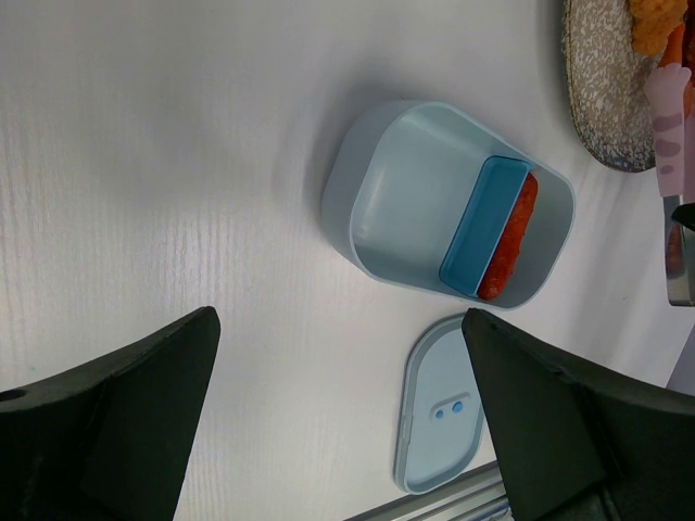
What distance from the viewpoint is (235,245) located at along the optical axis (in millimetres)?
234

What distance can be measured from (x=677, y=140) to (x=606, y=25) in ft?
0.328

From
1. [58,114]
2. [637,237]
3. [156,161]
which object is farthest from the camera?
[637,237]

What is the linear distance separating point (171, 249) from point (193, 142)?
0.055 metres

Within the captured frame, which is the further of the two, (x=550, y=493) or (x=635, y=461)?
(x=550, y=493)

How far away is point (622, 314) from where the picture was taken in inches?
19.49

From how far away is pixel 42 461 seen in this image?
0.204 ft

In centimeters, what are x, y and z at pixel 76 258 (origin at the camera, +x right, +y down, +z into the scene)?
(-12.8, -0.3, 19.7)

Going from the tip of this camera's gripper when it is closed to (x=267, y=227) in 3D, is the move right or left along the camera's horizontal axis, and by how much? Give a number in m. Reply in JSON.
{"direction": "left", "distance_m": 0.044}

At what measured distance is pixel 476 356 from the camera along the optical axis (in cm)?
13.9

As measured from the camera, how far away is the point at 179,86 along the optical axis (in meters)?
0.193

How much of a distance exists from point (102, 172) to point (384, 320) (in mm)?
200

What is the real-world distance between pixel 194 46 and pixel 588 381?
0.659 feet

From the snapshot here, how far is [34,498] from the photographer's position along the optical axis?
0.064 meters

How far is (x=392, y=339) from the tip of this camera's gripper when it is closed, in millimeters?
179

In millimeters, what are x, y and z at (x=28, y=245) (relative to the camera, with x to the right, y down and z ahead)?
(-143, -8, 186)

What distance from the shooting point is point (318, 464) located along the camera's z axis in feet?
1.081

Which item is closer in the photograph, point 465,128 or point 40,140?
point 40,140

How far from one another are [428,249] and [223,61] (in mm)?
176

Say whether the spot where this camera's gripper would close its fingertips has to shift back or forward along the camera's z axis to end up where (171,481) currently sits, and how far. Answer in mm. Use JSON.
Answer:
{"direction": "back", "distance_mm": 41}

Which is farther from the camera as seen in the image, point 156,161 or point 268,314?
point 268,314

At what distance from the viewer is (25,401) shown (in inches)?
2.64

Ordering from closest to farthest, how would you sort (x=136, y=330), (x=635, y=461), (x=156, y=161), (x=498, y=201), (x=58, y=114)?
(x=635, y=461), (x=58, y=114), (x=156, y=161), (x=136, y=330), (x=498, y=201)

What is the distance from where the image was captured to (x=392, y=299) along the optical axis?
0.305 meters

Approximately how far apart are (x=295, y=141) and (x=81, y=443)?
0.187m

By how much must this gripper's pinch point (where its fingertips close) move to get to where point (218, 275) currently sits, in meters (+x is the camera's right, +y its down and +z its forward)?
(-0.070, -0.013, 0.086)

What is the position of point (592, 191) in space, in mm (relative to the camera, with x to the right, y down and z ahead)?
(219, -66, 379)
